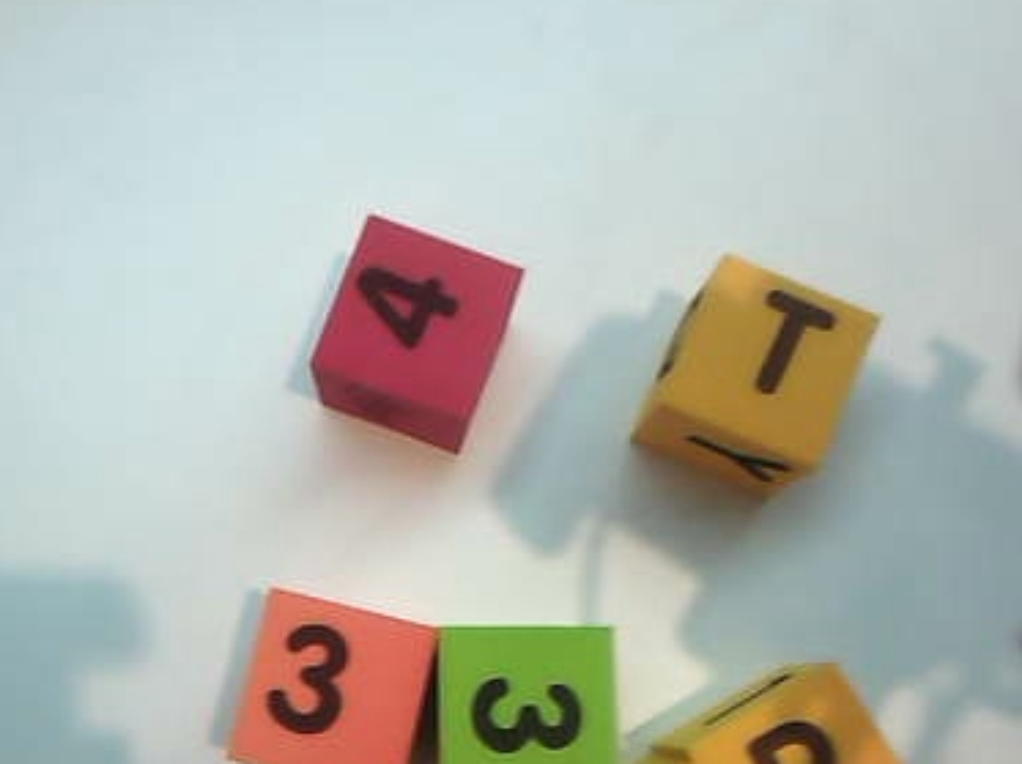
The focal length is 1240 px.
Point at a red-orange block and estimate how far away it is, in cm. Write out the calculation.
Pixel: (341, 675)
Endpoints: (250, 672), (420, 715)
Size in the image = √((420 − 250)² + (715 − 672)²) = 175 px
Real size ≈ 5.0 cm
Distance from the camera = focal length × real size / size in the image = 1240 × 5.0 / 175 = 35.4 cm
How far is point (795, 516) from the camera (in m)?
0.413
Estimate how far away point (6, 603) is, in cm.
41.0
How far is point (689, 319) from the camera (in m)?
0.383
